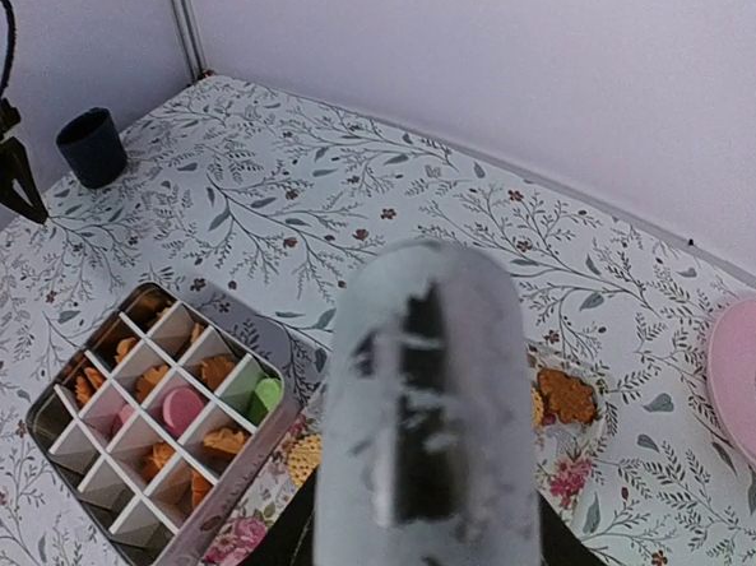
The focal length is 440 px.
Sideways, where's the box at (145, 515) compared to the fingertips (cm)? 18.8 cm to the left.
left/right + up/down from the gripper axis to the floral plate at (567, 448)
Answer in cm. 12.2 cm to the right; 17.3 cm down.
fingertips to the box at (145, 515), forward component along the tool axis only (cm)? 7.1 cm.
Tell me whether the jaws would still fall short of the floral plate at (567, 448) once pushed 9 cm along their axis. Yes.
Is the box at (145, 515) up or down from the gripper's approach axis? Down.
